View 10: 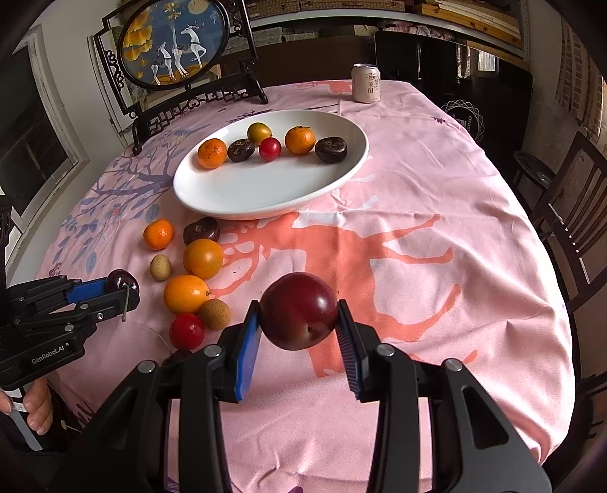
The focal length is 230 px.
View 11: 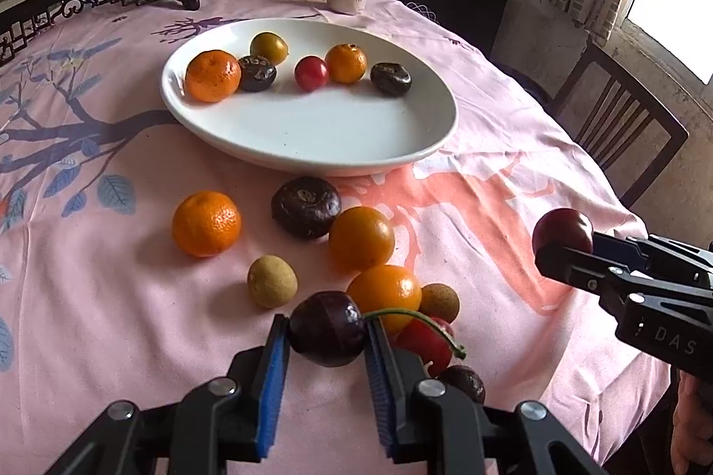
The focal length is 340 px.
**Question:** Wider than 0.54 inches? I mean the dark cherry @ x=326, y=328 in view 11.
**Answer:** yes

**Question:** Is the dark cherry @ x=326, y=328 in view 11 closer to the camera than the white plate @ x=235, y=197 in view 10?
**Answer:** yes

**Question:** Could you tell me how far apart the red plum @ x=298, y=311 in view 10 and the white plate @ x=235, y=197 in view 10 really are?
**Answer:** 7.8 inches

